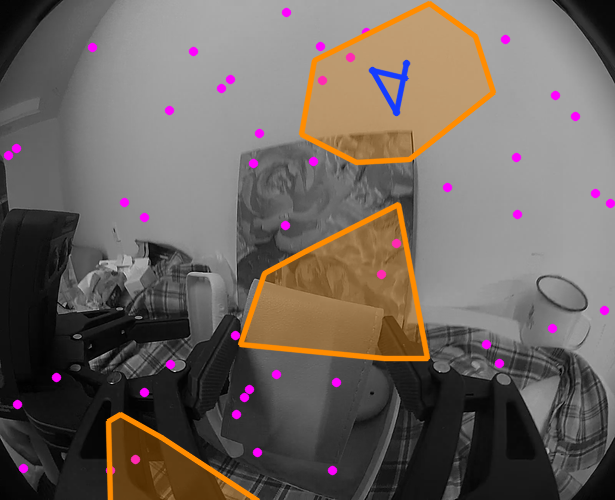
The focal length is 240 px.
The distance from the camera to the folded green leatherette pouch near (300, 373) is 4.1 in.
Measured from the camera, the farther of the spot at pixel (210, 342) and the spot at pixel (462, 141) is the spot at pixel (462, 141).
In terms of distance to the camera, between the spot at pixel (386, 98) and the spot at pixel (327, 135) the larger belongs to the spot at pixel (327, 135).
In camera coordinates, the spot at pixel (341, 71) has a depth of 11.4 in.
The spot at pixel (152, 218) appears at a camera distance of 24.5 in.
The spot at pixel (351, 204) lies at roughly 12.1 in from the camera.
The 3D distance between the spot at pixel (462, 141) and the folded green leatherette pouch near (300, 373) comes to 14.4 in.
